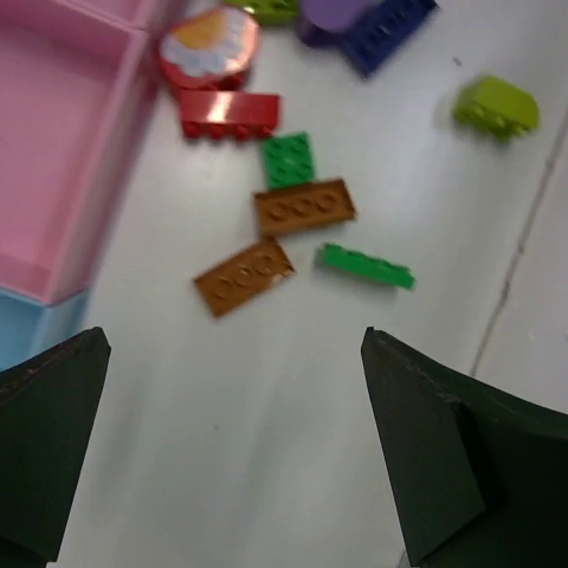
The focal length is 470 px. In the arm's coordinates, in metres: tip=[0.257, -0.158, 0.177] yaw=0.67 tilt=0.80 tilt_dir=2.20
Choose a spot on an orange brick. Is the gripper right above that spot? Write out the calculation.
Orange brick: pixel (256, 269)
Spot straight below the gripper: (235, 293)
Gap right in the image ≈ 0.014 m
Gap up in the image ≈ 0.017 m
Image right, in the arm's axes = (cos(yaw), sin(yaw)) = (cos(0.67), sin(0.67)) = (0.784, 0.621)
Image up, in the arm's axes = (-sin(yaw), cos(yaw)) = (-0.621, 0.784)
Move = gap right · image right + gap up · image up = 0.014 · (0.784, 0.621) + 0.017 · (-0.621, 0.784) = (0.000, 0.022) m
Goal = tip + move = (0.257, -0.158) + (0.000, 0.022) = (0.257, -0.136) m
Length of the move = √(0.000² + 0.022²) = 0.022 m
Lined up (within 0.02 m)? 0.022 ≥ 0.02, so no
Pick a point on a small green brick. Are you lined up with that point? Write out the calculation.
Small green brick: pixel (288, 156)
Spot straight below the gripper: (235, 293)
Gap right in the image ≈ 0.035 m
Gap up in the image ≈ 0.089 m
Image right, in the arm's axes = (cos(yaw), sin(yaw)) = (cos(0.67), sin(0.67)) = (0.784, 0.621)
Image up, in the arm's axes = (-sin(yaw), cos(yaw)) = (-0.621, 0.784)
Move = gap right · image right + gap up · image up = 0.035 · (0.784, 0.621) + 0.089 · (-0.621, 0.784) = (-0.028, 0.092) m
Goal = tip + move = (0.257, -0.158) + (-0.028, 0.092) = (0.229, -0.066) m
Length of the move = √((-0.028)² + 0.092²) = 0.096 m
Lined up (within 0.02 m)? 0.096 ≥ 0.02, so no
